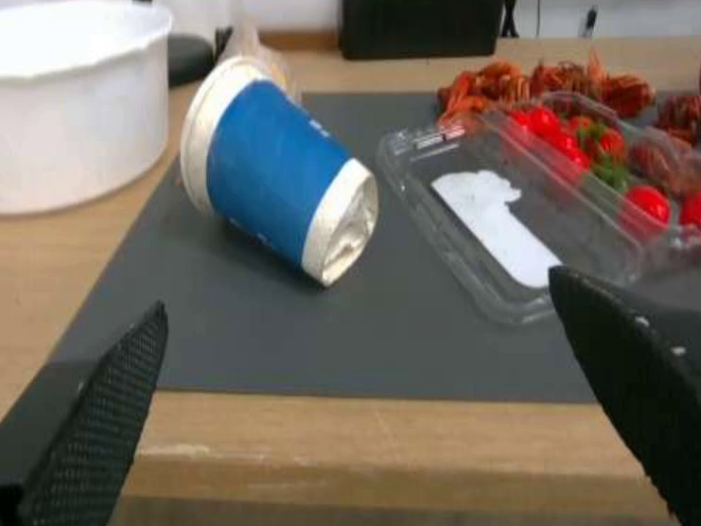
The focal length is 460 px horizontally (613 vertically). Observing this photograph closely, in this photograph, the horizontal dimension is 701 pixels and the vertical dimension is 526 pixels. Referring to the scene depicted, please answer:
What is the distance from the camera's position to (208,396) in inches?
8.87

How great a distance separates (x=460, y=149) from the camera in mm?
416

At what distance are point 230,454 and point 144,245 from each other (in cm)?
16.5

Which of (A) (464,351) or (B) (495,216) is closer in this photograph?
(A) (464,351)

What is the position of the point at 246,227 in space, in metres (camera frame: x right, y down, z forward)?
(-0.068, -0.017, 0.294)

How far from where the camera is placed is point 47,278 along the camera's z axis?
0.292 meters

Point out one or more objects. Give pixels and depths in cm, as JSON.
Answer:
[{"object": "white plastic tub", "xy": [23, 104], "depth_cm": 30.0}, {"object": "blue cup", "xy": [278, 184], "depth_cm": 27.2}]

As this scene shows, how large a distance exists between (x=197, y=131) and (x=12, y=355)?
5.69 inches

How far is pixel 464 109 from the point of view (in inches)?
17.86

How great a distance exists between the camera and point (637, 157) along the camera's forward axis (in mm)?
394

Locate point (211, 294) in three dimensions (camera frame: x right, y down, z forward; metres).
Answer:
(-0.087, 0.015, 0.281)

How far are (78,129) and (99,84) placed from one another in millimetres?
30

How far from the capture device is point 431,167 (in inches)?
15.66

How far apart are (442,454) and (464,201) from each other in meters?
0.187

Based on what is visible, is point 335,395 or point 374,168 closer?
point 335,395

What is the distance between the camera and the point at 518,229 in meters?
0.329

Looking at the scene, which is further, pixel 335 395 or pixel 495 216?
pixel 495 216

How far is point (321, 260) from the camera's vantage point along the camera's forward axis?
26.9cm
